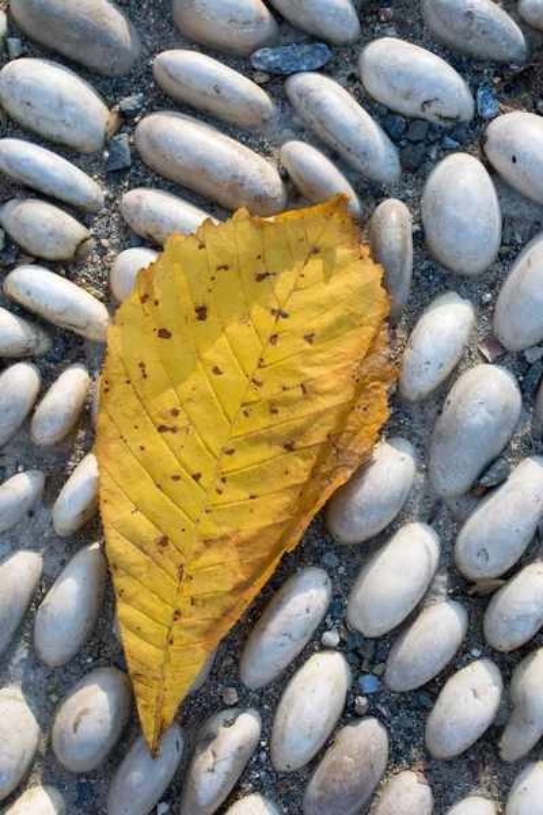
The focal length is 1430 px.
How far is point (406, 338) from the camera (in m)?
0.443
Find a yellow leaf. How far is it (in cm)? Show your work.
Pixel: (230, 424)
Edge pixels: (148, 742), (303, 212)
Span in the image = sqrt((303 - 148)**2 + (742 - 212)**2) = 552 px
Actual span ~ 15.8 cm
Distance from the camera = focal length * actual span / span in the image = 1430 * 15.8 / 552 = 40.9 cm
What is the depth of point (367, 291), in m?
0.415
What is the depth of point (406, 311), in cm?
44.5
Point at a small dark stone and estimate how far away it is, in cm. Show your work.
Pixel: (291, 57)
Edge pixels: (251, 61), (330, 55)
Span in the image = sqrt((330 - 251)**2 + (61 - 55)**2) = 79 px
Actual span ~ 2.5 cm
Distance from the camera = focal length * actual span / span in the image = 1430 * 2.5 / 79 = 45.3 cm
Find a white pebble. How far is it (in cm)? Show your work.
Pixel: (209, 163)
Edge pixels: (137, 127), (285, 203)
Span in the image = sqrt((285 - 137)**2 + (203 - 127)**2) = 166 px
Actual span ~ 5.1 cm
Distance from the camera = focal length * actual span / span in the image = 1430 * 5.1 / 166 = 43.9 cm
